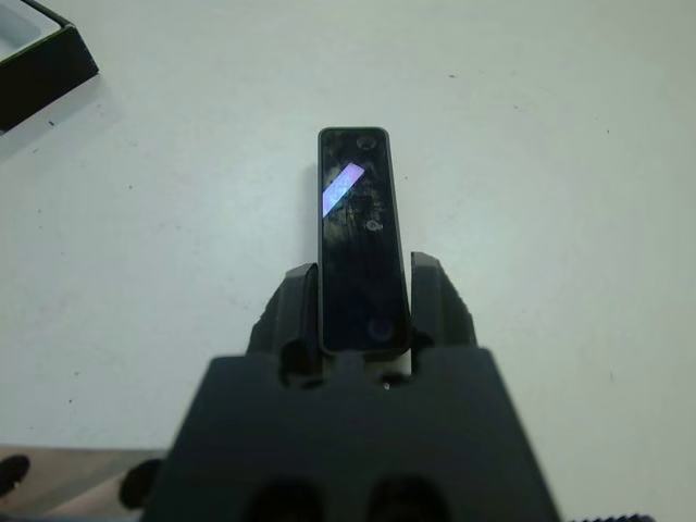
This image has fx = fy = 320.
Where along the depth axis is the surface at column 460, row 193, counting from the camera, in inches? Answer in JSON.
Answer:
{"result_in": 5.7}
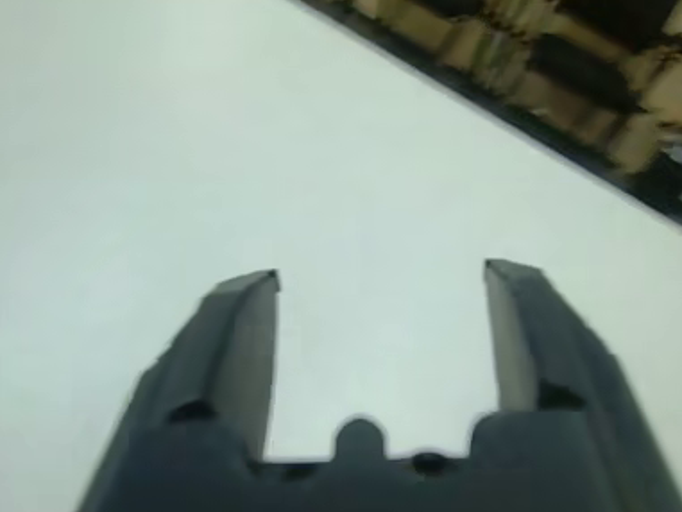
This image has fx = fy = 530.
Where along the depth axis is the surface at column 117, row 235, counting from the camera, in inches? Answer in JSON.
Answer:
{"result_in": 11.8}
